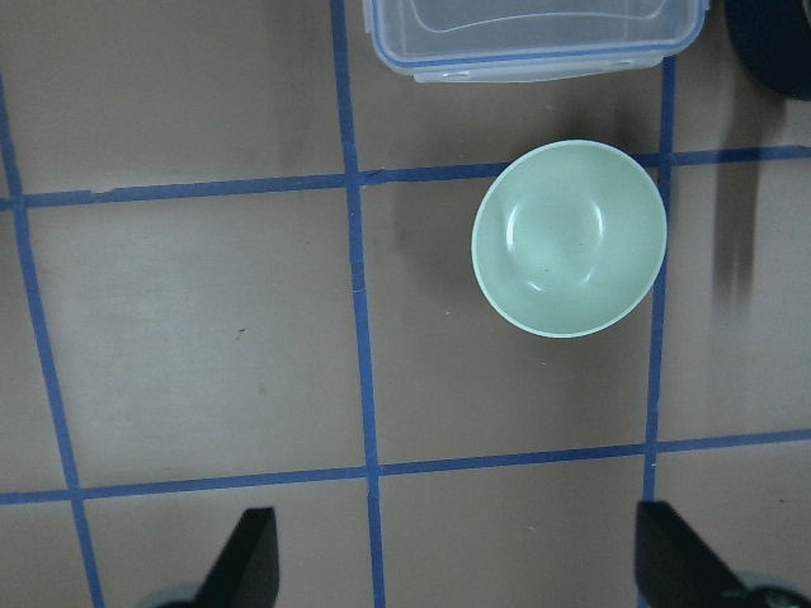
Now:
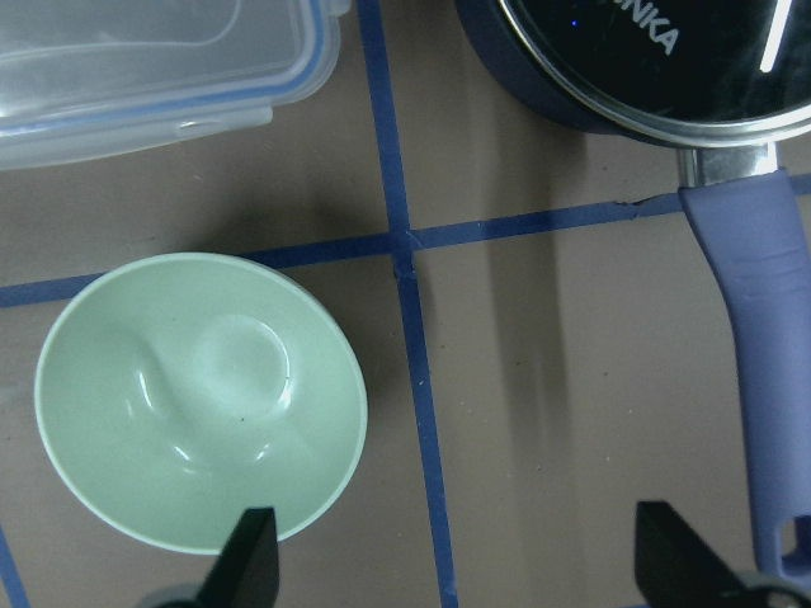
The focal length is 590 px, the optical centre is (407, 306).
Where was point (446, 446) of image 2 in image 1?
[669, 301]
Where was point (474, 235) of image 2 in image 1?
[710, 159]
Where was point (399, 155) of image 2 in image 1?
[673, 103]
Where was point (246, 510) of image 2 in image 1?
on the gripper
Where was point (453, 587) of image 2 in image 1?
[657, 406]
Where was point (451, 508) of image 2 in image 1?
[665, 347]
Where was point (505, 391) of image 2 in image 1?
[713, 266]
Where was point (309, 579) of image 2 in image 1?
[562, 392]
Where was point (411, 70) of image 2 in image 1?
[689, 50]
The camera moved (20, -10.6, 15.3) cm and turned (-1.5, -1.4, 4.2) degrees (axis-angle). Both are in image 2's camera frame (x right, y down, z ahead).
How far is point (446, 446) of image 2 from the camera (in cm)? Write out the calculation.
In image 1: (669, 301)
Lens distortion: small
With the camera's turn undone = (669, 301) rotated by (1.5, 1.4, -4.2) degrees = (685, 265)
Disparity in x = 685 − 446 = 239 px
Pixels from centre = 685 − 407 = 278 px
Depth = (focal length × move right − pixels from centre × move ahead) ÷ disparity = (590 × 20 − 278 × 15.3) ÷ 239 = (11800 − 4253.4) ÷ 239 = 7546.6 ÷ 239 = 31.6 cm
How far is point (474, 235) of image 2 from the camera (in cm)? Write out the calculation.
In image 1: (710, 159)
Lens distortion: small
With the camera's turn undone = (710, 159) rotated by (1.5, 1.4, -4.2) degrees = (718, 118)
Disparity in x = 718 − 474 = 244 px
Pixels from centre = 718 − 407 = 311 px
Depth = (focal length × move right − pixels from centre × move ahead) ÷ disparity = (590 × 20 − 311 × 15.3) ÷ 244 = (11800 − 4758.3) ÷ 244 = 7041.7 ÷ 244 = 28.9 cm
